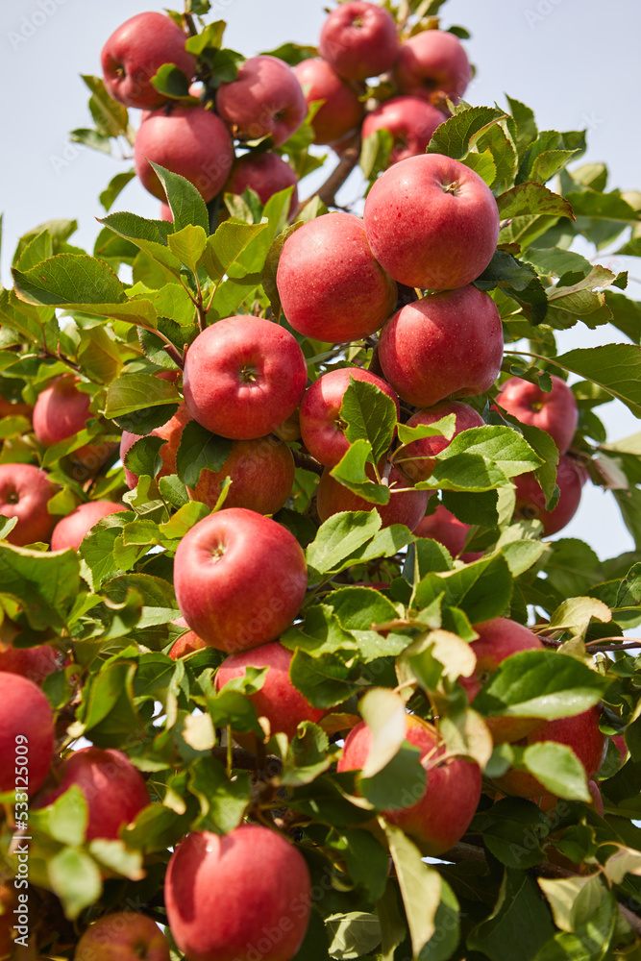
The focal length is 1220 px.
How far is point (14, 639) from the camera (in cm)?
67.9
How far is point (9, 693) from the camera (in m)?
0.642
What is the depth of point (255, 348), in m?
0.791
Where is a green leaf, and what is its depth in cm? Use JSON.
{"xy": [540, 686], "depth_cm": 65.9}
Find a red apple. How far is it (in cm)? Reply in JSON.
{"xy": [430, 800], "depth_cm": 64.7}
